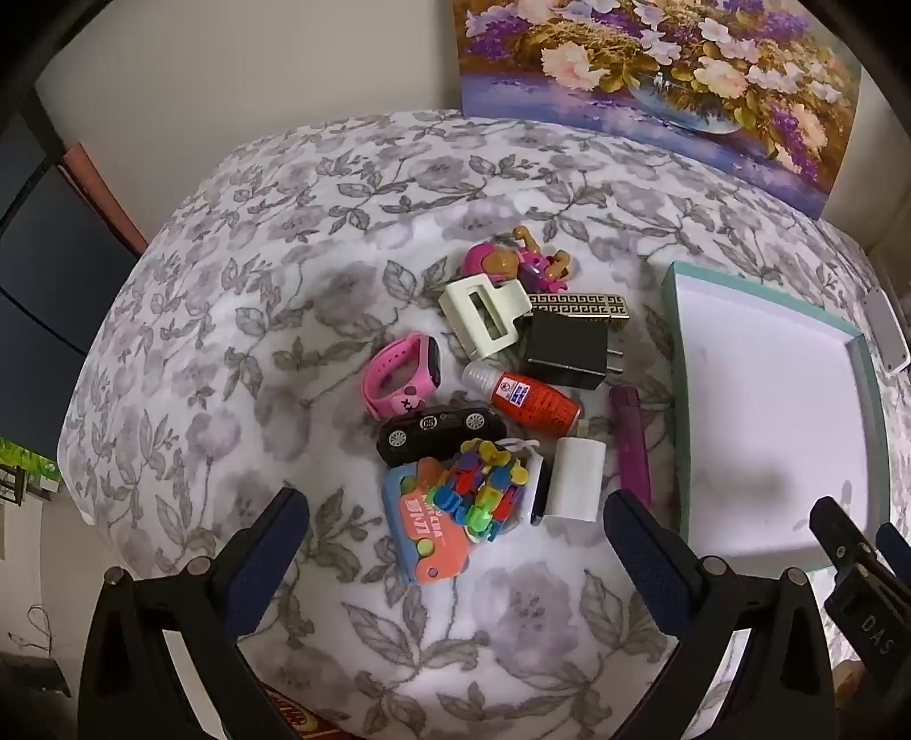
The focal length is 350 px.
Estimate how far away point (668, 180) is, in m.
0.30
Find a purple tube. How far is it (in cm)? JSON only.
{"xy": [624, 397], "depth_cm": 20.7}
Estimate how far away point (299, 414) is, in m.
0.24
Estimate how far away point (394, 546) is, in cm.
19.8
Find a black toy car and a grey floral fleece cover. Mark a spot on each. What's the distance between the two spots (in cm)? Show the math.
Black toy car: pixel (438, 430), depth ~ 19.0 cm
Grey floral fleece cover: pixel (320, 245), depth ~ 30.5 cm
Gap in the image plane ~ 20.4 cm
Depth gap = 30.5 - 19.0 = 11.5 cm
Distance = sqrt(gap in the image plane**2 + depth gap**2) = sqrt(20.4**2 + 11.5**2) = 23.4 cm
